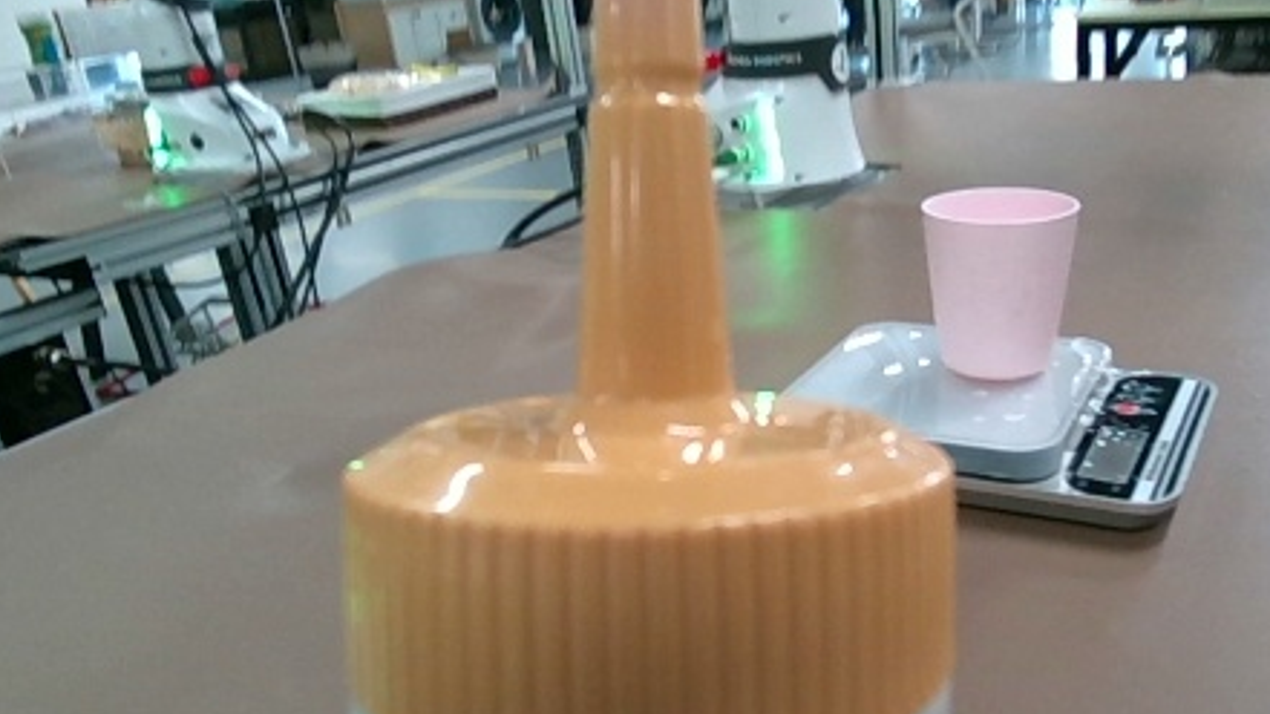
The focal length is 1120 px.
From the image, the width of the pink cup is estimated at 65 mm.
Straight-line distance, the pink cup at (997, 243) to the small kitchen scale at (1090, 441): 103 mm.
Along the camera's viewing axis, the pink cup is 516 mm out.
